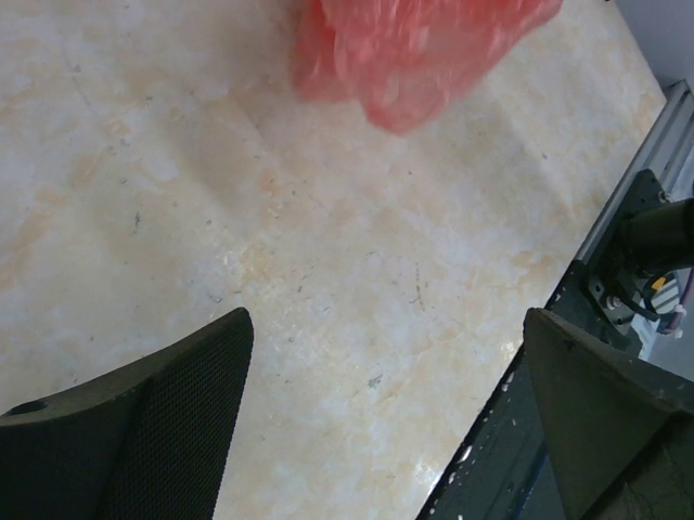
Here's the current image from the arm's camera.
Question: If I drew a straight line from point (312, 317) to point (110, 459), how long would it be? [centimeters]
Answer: 19.4

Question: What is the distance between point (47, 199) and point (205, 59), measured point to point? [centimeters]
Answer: 11.2

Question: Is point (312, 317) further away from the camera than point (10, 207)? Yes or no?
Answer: yes

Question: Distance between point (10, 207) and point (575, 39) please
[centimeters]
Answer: 50.7

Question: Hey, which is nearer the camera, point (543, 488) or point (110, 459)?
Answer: point (110, 459)

